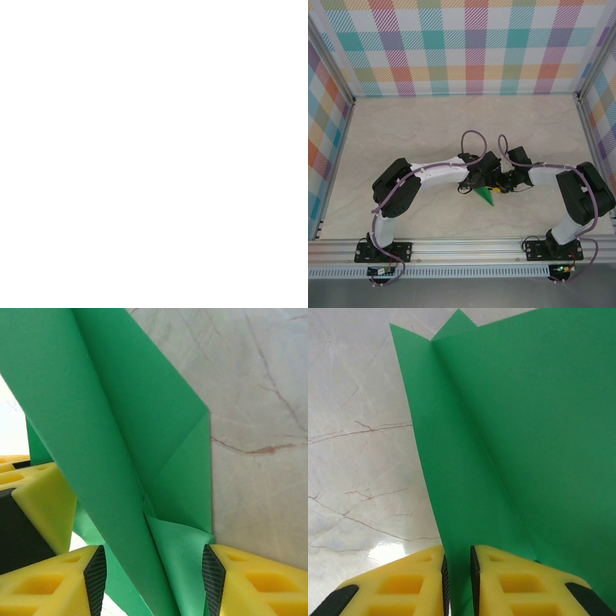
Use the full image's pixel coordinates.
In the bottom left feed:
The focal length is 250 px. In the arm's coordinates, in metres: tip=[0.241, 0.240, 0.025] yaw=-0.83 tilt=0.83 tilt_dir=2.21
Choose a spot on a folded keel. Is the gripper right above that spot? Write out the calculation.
Folded keel: at (108, 423)
Spot straight below the gripper: (176, 542)
Offset right in the picture ≈ -0.034 m
Offset up in the picture ≈ 0.043 m
Picture right, in the arm's axes = (cos(yaw), sin(yaw)) = (cos(-0.83), sin(-0.83)) = (0.675, -0.738)
Picture up, in the arm's axes = (-sin(yaw), cos(yaw)) = (0.738, 0.675)
Move = offset right · picture right + offset up · picture up = -0.034 · (0.675, -0.738) + 0.043 · (0.738, 0.675) = (0.009, 0.054) m
Target = tip + move = (0.241, 0.240) + (0.009, 0.054) = (0.250, 0.294) m
Distance to move = √(0.009² + 0.054²) = 0.055 m
Lined up (within 0.02 m)? 0.055 ≥ 0.02, so no
